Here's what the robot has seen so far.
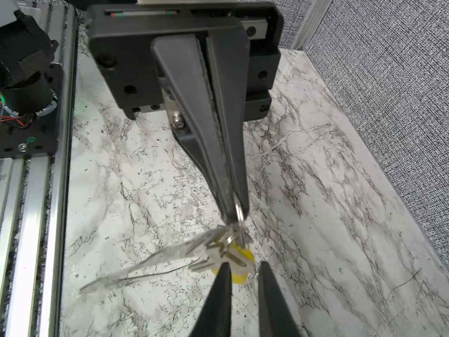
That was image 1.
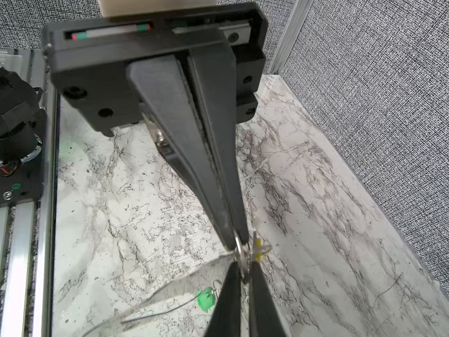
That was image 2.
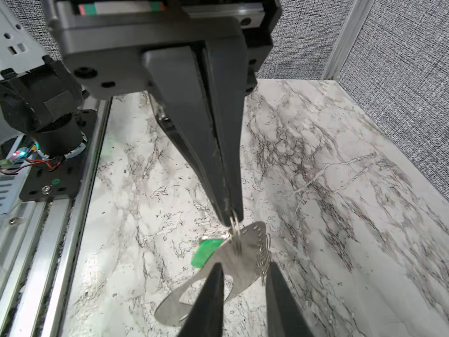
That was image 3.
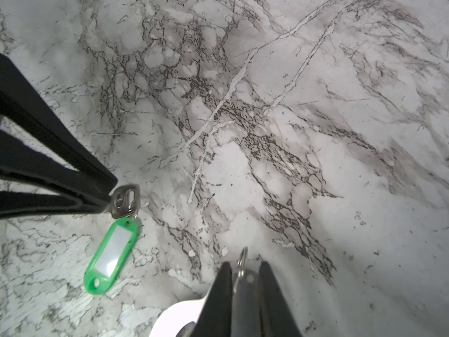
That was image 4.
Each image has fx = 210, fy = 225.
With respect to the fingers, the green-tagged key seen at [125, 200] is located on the left.
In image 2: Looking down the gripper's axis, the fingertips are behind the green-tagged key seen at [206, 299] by 6 inches.
